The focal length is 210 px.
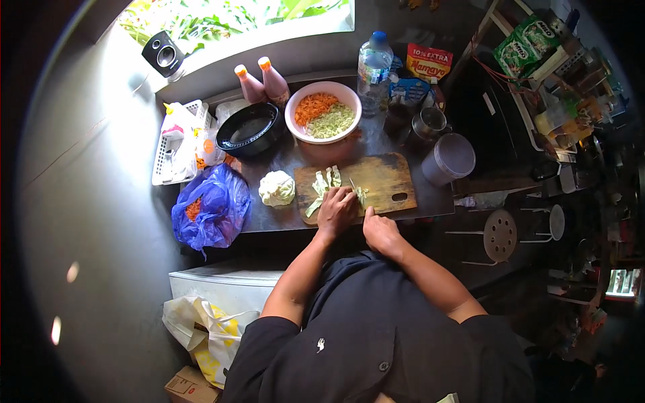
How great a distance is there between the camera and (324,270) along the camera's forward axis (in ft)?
1.665

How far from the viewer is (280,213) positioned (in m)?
0.618

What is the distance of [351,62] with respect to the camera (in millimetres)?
546

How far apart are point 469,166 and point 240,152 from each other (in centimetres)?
70.5

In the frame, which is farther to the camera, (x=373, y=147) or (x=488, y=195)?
(x=488, y=195)

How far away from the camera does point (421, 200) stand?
608mm

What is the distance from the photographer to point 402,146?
24.83 inches

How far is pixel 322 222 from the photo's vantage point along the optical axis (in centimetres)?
56.7

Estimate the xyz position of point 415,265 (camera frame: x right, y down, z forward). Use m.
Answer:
(0.169, 0.128, 0.395)

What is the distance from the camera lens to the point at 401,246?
0.427 meters

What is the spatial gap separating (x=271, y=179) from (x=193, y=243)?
315 mm

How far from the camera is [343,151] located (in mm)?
621

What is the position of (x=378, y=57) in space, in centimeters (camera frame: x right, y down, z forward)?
(11.8, -40.0, 44.8)

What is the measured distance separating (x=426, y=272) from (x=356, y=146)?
1.384 ft

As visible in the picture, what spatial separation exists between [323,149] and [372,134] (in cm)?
16.8

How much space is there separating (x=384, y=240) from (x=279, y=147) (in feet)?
1.473

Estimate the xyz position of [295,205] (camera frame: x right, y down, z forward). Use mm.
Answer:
(-122, 3, 619)

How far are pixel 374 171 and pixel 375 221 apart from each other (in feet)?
0.573

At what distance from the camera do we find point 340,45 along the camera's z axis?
1.625 ft
